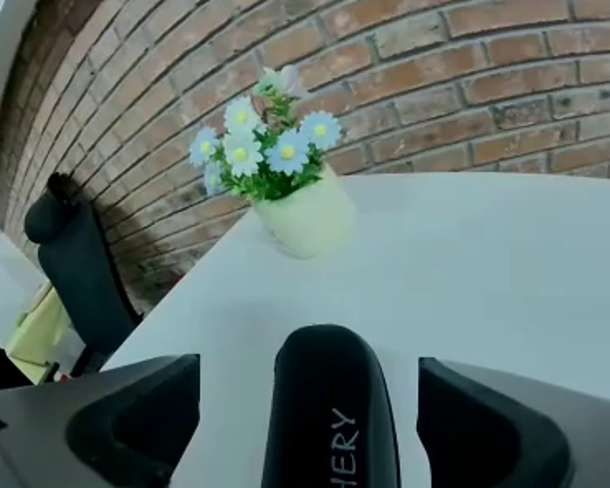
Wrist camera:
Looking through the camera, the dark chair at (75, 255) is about 679 millimeters away.
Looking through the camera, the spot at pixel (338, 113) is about 425 millimeters away.
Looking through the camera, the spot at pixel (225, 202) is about 618 millimeters away.
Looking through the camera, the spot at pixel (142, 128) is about 507 millimeters away.
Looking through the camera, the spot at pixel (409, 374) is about 152 millimeters away.
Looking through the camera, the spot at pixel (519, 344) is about 129 millimeters away.
